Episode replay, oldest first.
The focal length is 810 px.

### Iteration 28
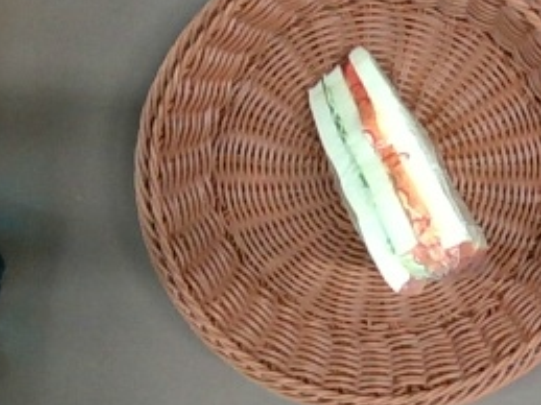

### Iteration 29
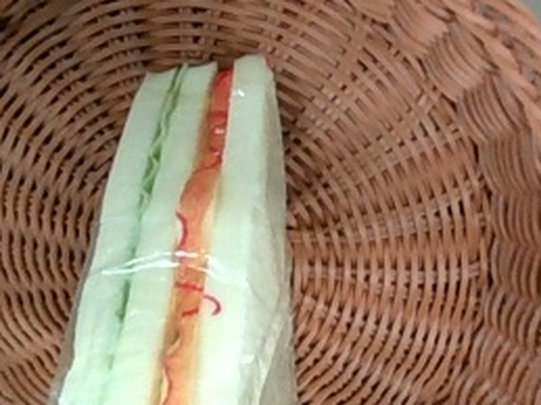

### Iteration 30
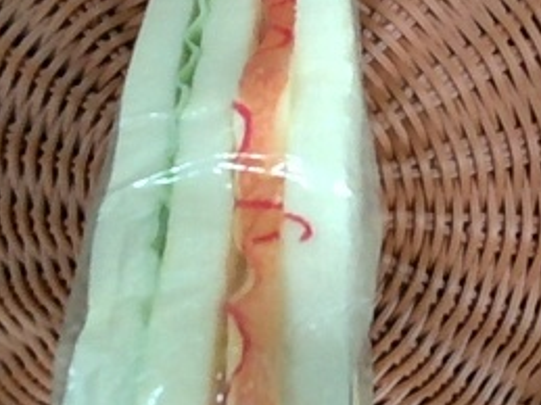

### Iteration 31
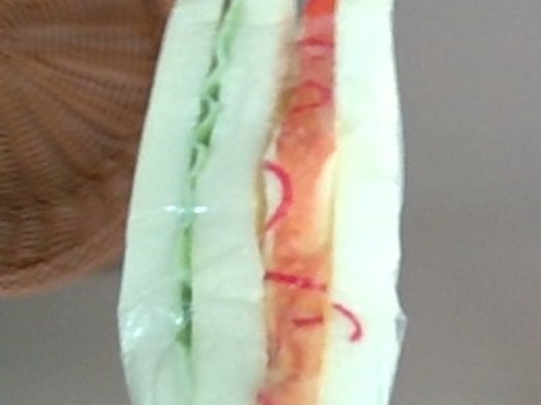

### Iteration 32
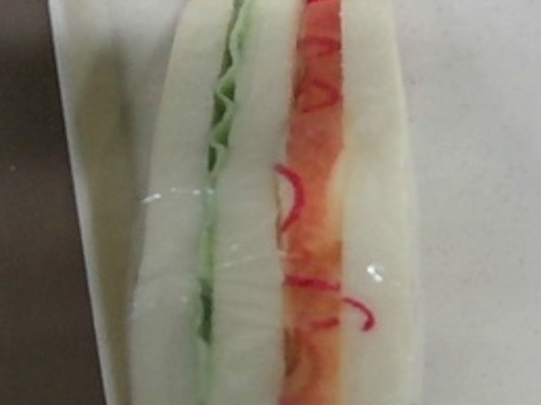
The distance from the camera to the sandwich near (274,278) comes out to 138 millimeters.
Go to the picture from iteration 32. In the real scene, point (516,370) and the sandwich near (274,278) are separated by 107 millimeters, point to point.
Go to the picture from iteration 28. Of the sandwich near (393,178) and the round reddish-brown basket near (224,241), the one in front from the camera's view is the sandwich.
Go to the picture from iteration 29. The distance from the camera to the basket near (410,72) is 280 millimeters.
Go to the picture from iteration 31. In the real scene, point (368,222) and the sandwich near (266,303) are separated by 23 millimeters, point to point.
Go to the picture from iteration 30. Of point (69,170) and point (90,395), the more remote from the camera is point (69,170).
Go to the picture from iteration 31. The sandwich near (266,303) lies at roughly 133 millimeters from the camera.
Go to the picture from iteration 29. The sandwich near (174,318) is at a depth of 230 millimeters.
